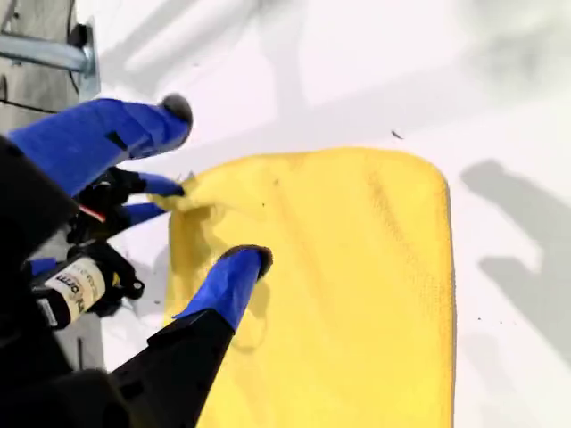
Query: I'm trying to figure out if the spot at pixel (x=481, y=333) or the spot at pixel (x=169, y=259) is closer to the camera. Which?
Result: spot at pixel (x=481, y=333)
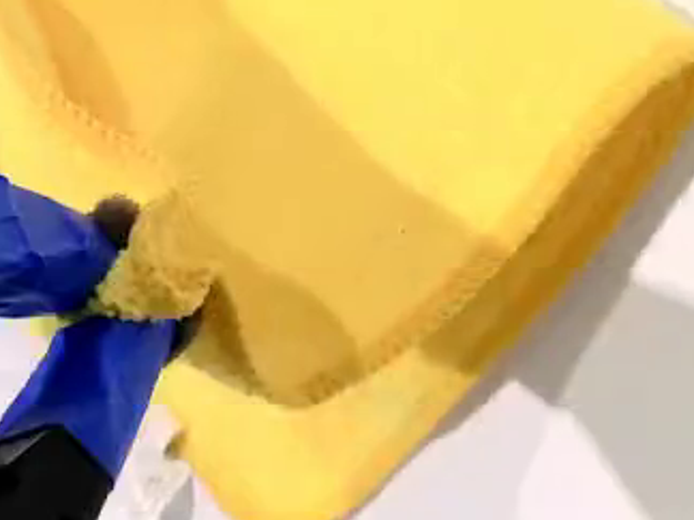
Query: I'm trying to figure out if the spot at pixel (x=551, y=495) or the spot at pixel (x=665, y=140) is closer to the camera. Which?
Result: spot at pixel (x=665, y=140)
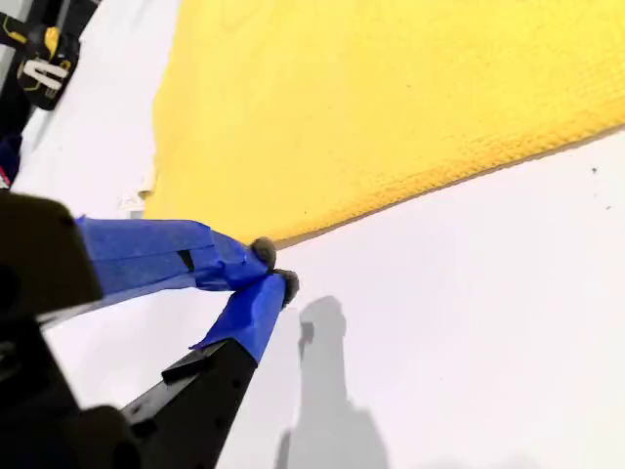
Query: I'm trying to figure out if the spot at pixel (x=394, y=399) or the spot at pixel (x=553, y=291) is closer to the camera. Which?
Result: spot at pixel (x=553, y=291)
